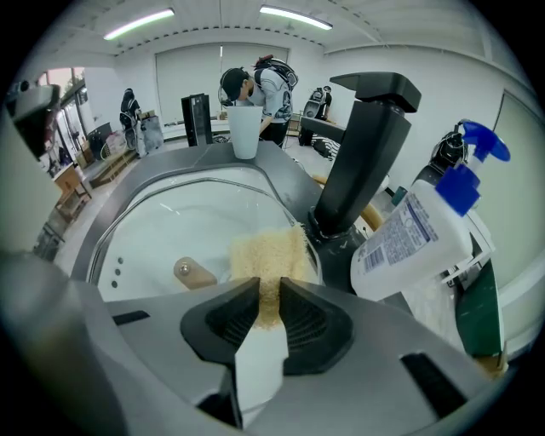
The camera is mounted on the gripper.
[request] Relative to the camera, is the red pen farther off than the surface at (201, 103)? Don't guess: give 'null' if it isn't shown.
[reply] null
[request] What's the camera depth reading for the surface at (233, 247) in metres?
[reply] Approximately 0.113 metres.
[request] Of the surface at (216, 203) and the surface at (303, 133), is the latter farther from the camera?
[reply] Yes.
